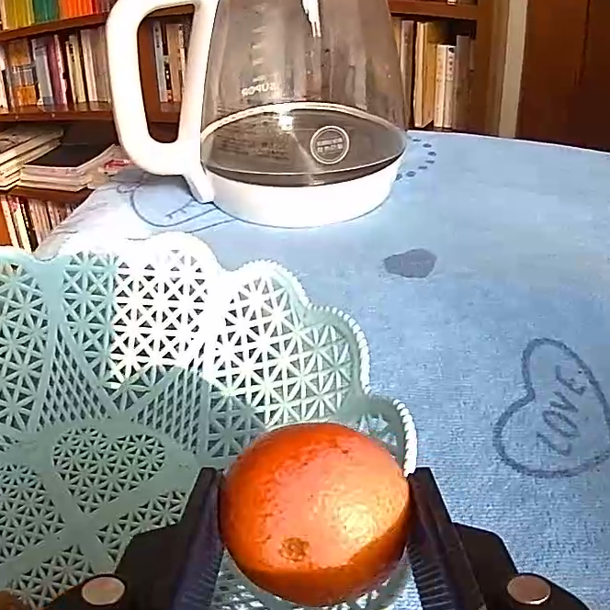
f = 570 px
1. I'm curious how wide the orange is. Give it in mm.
roughly 37 mm
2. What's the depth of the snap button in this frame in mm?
I don't see a snap button.
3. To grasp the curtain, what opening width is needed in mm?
This photo doesn't show any curtain.
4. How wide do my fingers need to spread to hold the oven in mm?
The camera can't see the oven from here.
